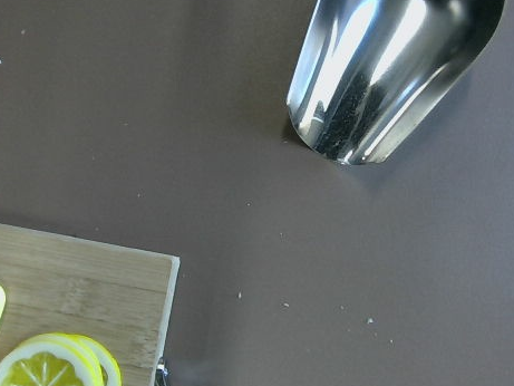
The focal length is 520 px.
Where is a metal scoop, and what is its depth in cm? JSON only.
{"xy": [408, 10], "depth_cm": 30.0}
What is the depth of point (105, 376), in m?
0.290
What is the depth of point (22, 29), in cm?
31.9
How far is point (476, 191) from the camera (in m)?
0.319
